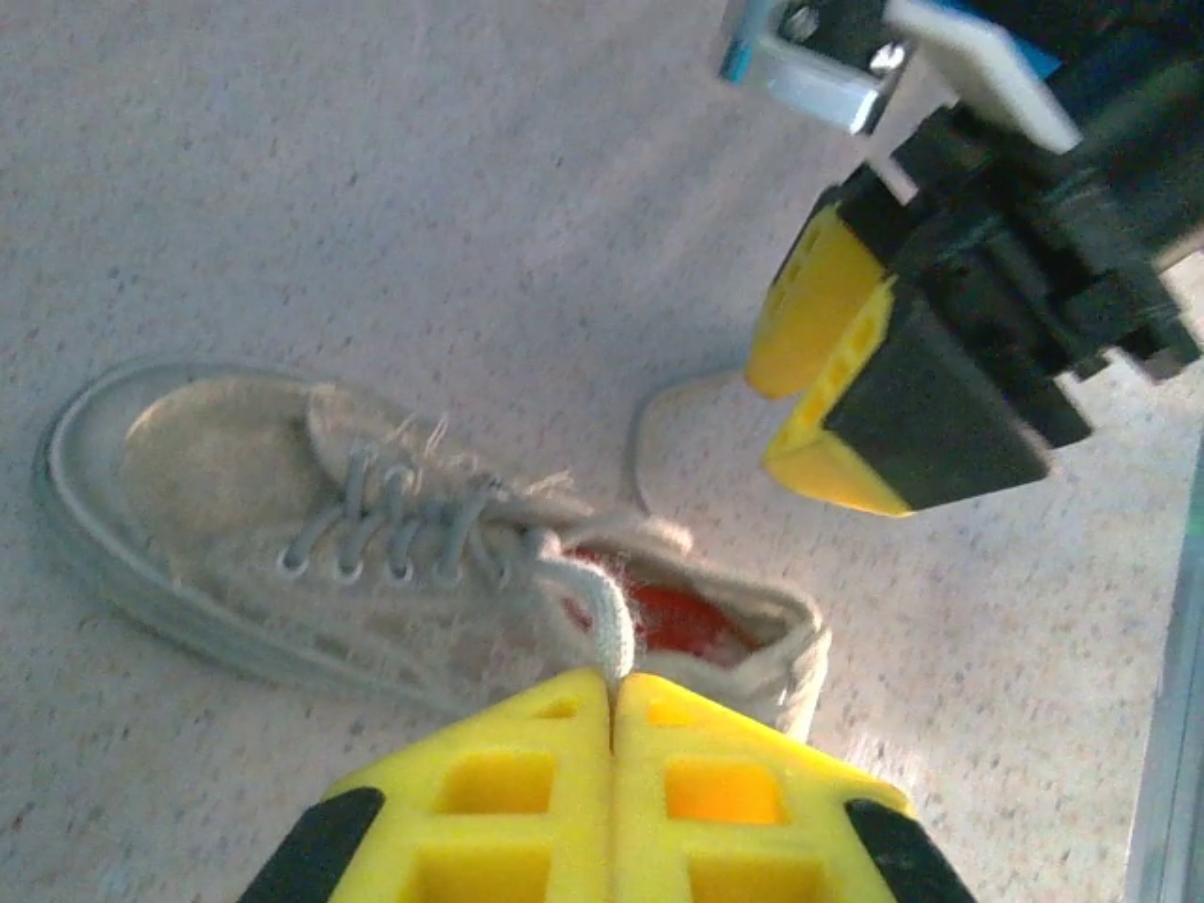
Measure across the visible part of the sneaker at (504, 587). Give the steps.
True span ≈ 22.7 cm
Edge pixels: (38, 457), (822, 676)
Span in pixels = sqrt((822 - 38)^2 + (676 - 457)^2) = 814 px
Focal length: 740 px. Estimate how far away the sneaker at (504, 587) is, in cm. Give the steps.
Depth = focal length * true span / span in pixels = 740 * 22.7 / 814 = 20.6 cm
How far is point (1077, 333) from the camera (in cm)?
15.9
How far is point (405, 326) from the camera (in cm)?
30.9
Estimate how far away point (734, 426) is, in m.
0.321
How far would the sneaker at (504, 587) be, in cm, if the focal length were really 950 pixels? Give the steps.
Depth = focal length * true span / span in pixels = 950 * 22.7 / 814 = 26.5 cm
